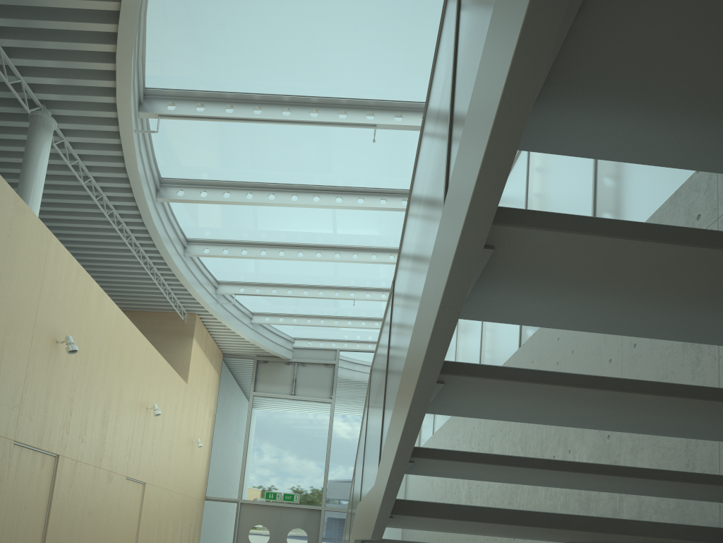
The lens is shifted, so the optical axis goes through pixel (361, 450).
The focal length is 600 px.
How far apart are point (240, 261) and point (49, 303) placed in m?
4.96

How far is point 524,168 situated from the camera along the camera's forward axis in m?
6.62

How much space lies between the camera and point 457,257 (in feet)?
3.75

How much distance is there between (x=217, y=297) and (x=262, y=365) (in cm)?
341

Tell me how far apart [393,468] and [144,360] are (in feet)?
25.6

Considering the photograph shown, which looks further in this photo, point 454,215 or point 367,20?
point 367,20

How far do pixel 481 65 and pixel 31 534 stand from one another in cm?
632

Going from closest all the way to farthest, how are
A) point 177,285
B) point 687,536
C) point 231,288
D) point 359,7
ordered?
point 687,536
point 359,7
point 177,285
point 231,288

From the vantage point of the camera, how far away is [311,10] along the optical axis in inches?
207

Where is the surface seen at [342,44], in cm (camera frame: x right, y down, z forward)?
(-18, -381, 563)

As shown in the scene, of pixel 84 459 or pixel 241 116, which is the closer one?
pixel 241 116

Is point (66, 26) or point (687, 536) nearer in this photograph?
point (687, 536)

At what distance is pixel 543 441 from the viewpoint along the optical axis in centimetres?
511

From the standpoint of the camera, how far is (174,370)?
10.5m

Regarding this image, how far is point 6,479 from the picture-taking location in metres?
5.45

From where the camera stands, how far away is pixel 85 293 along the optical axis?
22.0 feet

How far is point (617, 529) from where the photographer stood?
2579mm

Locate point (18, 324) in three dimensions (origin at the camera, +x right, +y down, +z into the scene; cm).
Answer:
(-309, -114, 539)

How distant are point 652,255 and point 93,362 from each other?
23.0ft

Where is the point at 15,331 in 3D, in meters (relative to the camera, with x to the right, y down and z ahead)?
(-3.10, -1.07, 5.36)

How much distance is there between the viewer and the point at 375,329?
14.0 metres

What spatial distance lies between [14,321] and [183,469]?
6707mm

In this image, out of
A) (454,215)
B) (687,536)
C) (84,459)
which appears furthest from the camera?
(84,459)
